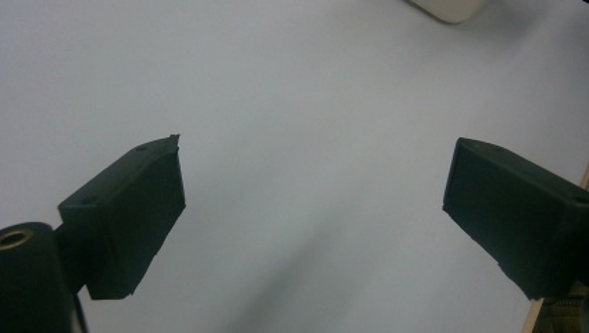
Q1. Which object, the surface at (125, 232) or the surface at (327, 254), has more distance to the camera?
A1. The surface at (327, 254)

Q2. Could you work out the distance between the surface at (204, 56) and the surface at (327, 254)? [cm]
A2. 17.8 centimetres

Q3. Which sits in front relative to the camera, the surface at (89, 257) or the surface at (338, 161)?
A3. The surface at (89, 257)

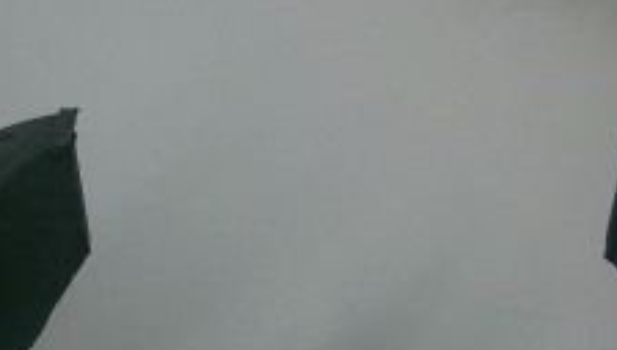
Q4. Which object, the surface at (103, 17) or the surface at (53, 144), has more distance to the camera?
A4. The surface at (103, 17)

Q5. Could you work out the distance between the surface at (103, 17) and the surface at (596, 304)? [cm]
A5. 20.3 centimetres

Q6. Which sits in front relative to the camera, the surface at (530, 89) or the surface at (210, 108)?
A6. The surface at (210, 108)

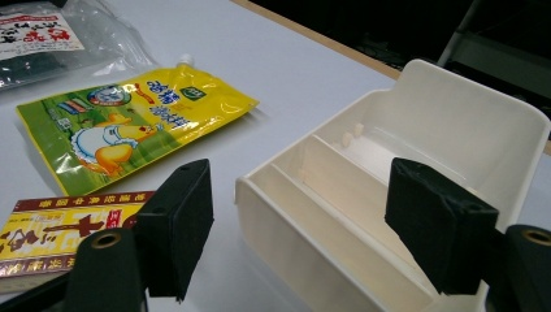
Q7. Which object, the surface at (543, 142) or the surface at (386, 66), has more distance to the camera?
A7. The surface at (386, 66)

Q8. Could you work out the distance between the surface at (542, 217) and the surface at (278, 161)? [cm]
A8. 27.0 centimetres

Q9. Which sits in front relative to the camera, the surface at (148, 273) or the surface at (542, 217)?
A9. The surface at (148, 273)

